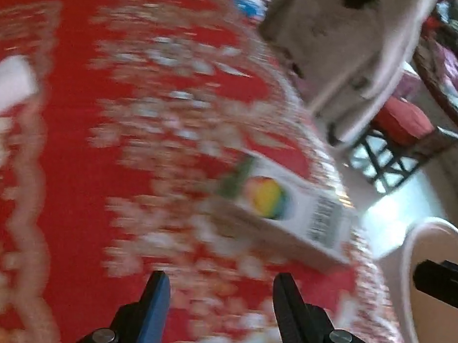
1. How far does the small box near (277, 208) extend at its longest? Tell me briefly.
In the real world, the longest dimension of the small box near (277, 208) is about 10.2cm.
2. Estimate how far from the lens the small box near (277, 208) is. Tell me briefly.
The small box near (277, 208) appears at a camera distance of 20.1cm.
